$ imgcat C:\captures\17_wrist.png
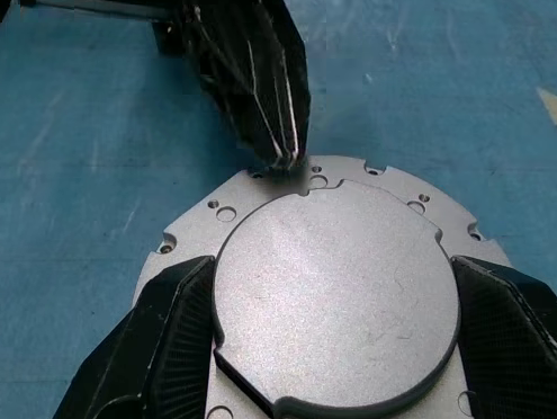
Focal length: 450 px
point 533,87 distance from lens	22.2 cm
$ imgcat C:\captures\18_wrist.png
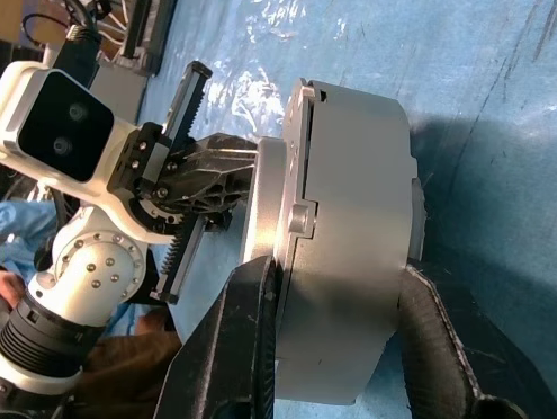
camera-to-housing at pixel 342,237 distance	8.9 cm
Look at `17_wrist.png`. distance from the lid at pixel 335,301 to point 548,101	18.6 cm
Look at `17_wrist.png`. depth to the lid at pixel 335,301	9.1 cm
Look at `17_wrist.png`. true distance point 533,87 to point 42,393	24.6 cm
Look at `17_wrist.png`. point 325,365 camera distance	8.2 cm
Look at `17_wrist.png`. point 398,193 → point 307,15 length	16.1 cm
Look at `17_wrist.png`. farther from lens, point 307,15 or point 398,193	Point 307,15
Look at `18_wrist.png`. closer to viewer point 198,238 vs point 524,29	Point 524,29
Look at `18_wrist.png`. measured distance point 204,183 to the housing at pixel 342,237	10.7 cm
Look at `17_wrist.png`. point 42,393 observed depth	12.6 cm
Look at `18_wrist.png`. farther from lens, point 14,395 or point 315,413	Point 14,395
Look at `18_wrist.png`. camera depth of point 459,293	7.6 cm
